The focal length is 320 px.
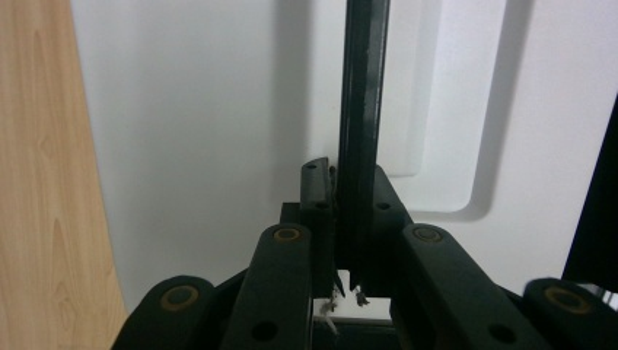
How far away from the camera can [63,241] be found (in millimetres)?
331

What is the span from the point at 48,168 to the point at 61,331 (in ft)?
0.64

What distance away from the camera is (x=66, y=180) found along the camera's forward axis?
314 millimetres

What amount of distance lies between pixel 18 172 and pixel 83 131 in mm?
84

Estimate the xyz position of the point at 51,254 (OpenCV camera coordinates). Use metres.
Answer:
(-0.275, 0.085, 0.335)

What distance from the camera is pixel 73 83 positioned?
289mm

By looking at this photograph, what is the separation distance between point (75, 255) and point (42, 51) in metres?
0.20

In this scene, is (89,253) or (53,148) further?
(89,253)

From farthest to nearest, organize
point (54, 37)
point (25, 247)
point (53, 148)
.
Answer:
point (25, 247), point (53, 148), point (54, 37)

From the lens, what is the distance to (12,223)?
32.7 centimetres

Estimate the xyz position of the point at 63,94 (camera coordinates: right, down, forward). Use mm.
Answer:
(-229, -76, 292)

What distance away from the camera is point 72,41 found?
0.28 metres

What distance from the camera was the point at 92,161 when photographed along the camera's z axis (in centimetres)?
30.9

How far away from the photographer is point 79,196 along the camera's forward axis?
0.32m

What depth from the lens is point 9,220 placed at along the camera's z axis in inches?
12.83

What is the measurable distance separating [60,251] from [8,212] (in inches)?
2.49

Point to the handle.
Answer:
(363, 124)

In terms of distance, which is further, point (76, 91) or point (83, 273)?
point (83, 273)
